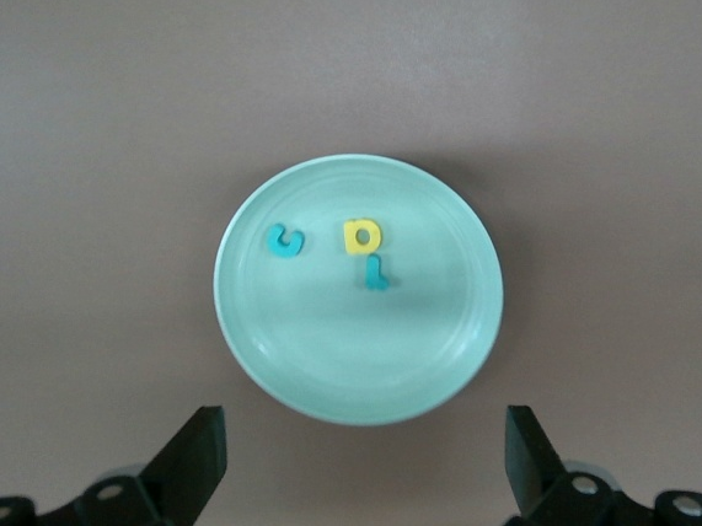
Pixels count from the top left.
Question: Would the green plate make it through a 5.1 inches-wide passage?
Answer: No.

